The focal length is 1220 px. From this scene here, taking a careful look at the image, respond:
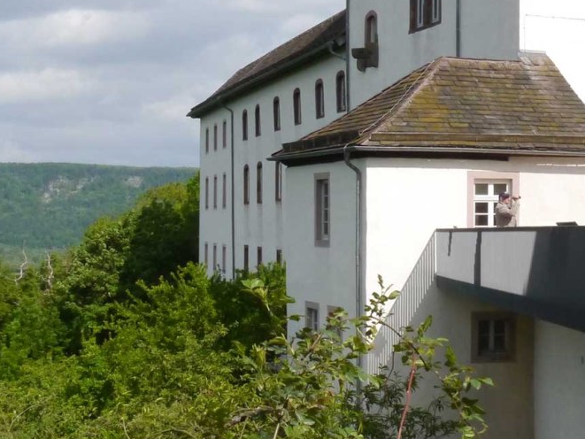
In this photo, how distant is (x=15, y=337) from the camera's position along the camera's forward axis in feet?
186

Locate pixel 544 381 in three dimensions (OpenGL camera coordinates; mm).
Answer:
(4094, -2624, -19684)

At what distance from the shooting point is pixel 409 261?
20921 millimetres

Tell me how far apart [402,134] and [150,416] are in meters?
6.75

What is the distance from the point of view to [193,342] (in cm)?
2861

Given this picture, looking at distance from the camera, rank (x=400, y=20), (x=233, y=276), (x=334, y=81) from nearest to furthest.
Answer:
(x=400, y=20) < (x=334, y=81) < (x=233, y=276)

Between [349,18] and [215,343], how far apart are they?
8876 mm

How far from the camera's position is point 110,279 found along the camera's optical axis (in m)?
54.2

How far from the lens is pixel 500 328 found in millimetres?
20629

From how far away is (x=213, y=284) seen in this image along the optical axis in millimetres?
33526

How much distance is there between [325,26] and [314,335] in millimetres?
31929

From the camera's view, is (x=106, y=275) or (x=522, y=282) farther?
(x=106, y=275)

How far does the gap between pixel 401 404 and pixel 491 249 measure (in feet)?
11.3

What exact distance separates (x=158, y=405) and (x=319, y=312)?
423cm

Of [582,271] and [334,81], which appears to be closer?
[582,271]

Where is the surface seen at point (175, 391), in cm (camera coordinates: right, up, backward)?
(-238, -351, -2477)

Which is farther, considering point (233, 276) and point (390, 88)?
point (233, 276)

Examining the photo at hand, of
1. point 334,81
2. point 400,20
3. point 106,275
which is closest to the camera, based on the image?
point 400,20

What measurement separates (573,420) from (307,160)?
7.89 metres

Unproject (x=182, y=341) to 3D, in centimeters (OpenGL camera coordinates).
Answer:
(-273, -303, -3024)

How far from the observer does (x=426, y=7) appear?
87.7 ft

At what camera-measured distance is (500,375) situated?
68.0ft

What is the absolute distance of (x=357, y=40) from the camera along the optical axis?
30182mm
